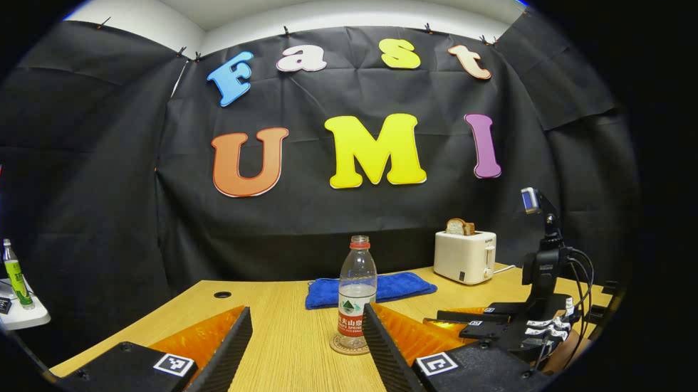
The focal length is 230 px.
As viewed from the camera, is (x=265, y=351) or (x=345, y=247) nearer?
(x=265, y=351)

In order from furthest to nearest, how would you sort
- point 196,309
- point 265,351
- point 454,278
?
1. point 454,278
2. point 196,309
3. point 265,351

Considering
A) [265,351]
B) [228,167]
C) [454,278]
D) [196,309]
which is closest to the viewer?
[265,351]

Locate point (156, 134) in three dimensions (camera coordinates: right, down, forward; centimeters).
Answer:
(-75.3, -31.2, 64.3)

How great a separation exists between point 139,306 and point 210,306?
382 millimetres

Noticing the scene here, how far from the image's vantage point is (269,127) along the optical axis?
0.76m

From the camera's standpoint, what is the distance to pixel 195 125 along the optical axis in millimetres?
724

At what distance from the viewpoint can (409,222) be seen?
72.4 centimetres

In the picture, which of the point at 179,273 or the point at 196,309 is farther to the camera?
the point at 179,273

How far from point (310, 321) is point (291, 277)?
31.6 cm

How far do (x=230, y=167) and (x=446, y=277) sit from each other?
82.3cm

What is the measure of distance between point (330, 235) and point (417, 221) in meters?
0.29

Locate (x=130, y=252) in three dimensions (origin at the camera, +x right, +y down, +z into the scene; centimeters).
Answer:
(-70.4, 19.6, 46.3)

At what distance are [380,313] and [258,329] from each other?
34.6cm

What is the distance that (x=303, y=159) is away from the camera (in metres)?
0.73

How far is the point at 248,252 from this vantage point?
0.67 metres

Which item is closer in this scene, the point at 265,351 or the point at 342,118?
the point at 265,351

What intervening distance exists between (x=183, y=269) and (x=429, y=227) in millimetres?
897

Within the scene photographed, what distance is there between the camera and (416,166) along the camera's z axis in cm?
75.5

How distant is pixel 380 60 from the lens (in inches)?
32.73

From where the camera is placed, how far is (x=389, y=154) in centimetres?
75.5

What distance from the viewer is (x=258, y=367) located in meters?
0.21

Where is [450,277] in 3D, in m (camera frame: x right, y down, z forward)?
(0.311, 0.260, 0.590)
